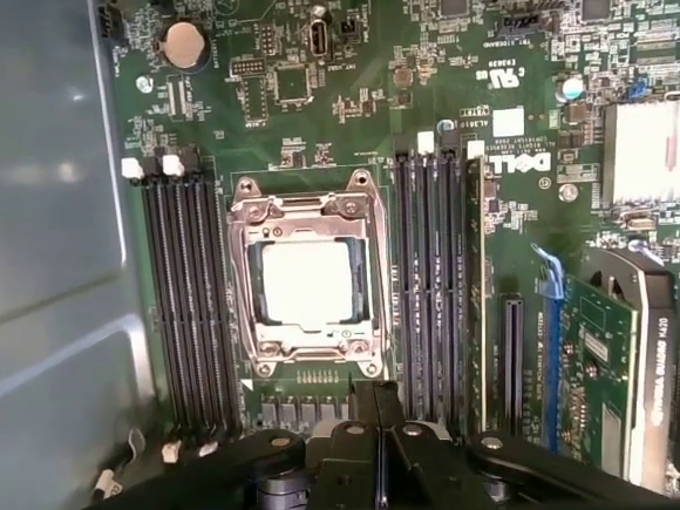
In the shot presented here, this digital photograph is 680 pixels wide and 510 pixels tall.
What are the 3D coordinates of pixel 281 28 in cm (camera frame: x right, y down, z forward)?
(-2.6, -10.3, 21.0)

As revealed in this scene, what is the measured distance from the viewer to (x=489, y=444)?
0.101 m

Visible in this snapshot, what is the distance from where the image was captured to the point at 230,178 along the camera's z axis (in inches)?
8.87

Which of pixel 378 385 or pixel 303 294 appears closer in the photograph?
pixel 378 385

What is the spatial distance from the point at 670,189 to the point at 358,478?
0.185m

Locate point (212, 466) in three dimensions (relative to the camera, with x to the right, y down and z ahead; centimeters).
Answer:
(-2.7, 4.4, 9.6)

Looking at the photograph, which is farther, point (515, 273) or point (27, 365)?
point (515, 273)

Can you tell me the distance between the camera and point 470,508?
78 mm

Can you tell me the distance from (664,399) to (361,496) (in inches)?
4.80

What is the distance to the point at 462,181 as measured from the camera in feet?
0.682

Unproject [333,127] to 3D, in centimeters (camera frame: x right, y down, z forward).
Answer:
(-0.3, -5.9, 21.5)

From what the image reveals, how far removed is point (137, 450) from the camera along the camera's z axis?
9.27 inches

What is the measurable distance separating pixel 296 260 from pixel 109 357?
0.337ft

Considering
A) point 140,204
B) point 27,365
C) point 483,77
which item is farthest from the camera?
point 140,204

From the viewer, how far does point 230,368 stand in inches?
9.38

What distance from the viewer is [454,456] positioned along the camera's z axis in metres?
0.099

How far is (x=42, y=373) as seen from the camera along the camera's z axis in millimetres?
182

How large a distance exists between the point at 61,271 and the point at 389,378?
6.18 inches

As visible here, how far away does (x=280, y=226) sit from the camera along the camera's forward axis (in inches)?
8.62

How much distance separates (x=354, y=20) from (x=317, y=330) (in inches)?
5.66

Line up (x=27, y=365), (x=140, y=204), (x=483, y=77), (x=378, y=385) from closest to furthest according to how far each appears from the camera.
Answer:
1. (x=378, y=385)
2. (x=27, y=365)
3. (x=483, y=77)
4. (x=140, y=204)

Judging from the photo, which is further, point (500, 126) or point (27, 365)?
point (500, 126)

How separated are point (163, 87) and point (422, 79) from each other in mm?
123
